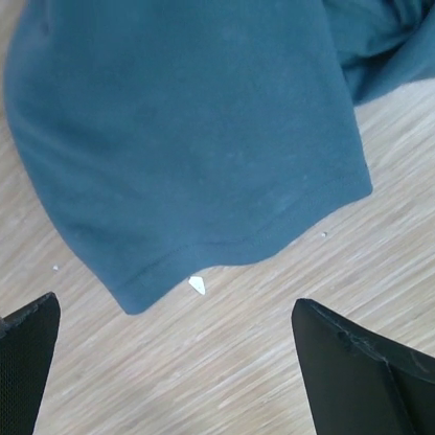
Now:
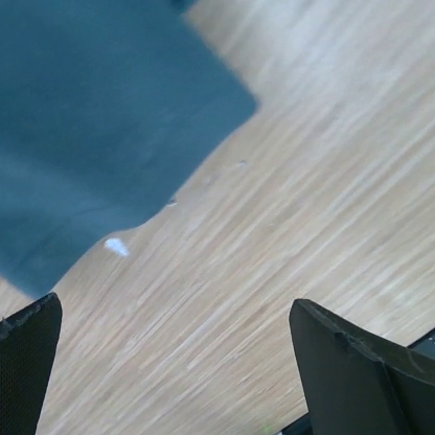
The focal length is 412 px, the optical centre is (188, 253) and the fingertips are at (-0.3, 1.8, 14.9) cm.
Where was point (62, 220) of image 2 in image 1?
[178, 245]
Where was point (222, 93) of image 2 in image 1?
[355, 174]
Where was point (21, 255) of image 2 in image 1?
[133, 271]
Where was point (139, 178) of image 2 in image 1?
[269, 224]
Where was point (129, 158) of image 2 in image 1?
[265, 207]
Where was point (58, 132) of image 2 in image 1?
[217, 174]
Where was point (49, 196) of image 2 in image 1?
[178, 224]
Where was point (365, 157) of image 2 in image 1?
[419, 247]
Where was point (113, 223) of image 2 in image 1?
[217, 258]
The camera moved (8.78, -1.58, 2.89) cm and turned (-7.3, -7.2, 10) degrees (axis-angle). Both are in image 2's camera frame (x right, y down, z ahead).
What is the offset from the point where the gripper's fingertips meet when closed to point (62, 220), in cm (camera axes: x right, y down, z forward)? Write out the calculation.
Same point in image 1: (178, 245)
Lens distortion: small
Without the rotation = (178, 245) rotated by (7.3, 7.2, -10) degrees = (224, 189)
Shift in x = 224 - 62 = 162 px
Pixels from centre = 224 - 188 = 36 px
Depth = (focal length * move right - pixels from centre * move ahead) / shift = (412 * 8.78 - 36 * 2.89) / 162 = (3617.36 - 104.04) / 162 = 3513.32 / 162 = 21.7 cm
Right of the camera = (x - centre x) * depth / focal length = (62 - 188) * 21.7 / 412 = -6.6 cm
Down from the camera = (y - centre y) * depth / focal length = (220 - 253) * 21.7 / 412 = -1.7 cm
Offset = (right, down, depth) - fingertips = (-6.6, -1.7, 21.7) - (-0.3, 1.8, 14.9) = (-6.3, -3.5, 6.8) cm
Is that point where the fingertips would close? no
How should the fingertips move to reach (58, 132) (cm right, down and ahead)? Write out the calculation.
Same point in image 1: (217, 174)
Lens distortion: small
Without the rotation = (217, 174) rotated by (7.3, 7.2, -10) degrees = (252, 108)
Shift in x = 252 - 58 = 194 px
Pixels from centre = 252 - 188 = 64 px
Depth = (focal length * move right - pixels from centre * move ahead) / shift = (412 * 8.78 - 64 * 2.89) / 194 = (3617.36 - 184.96) / 194 = 3432.4 / 194 = 17.7 cm
Right of the camera = (x - centre x) * depth / focal length = (58 - 188) * 17.7 / 412 = -5.6 cm
Down from the camera = (y - centre y) * depth / focal length = (132 - 253) * 17.7 / 412 = -5.2 cm
Offset = (right, down, depth) - fingertips = (-5.6, -5.2, 17.7) - (-0.3, 1.8, 14.9) = (-5.3, -7.0, 2.8) cm
Is that point where the fingertips would close? no
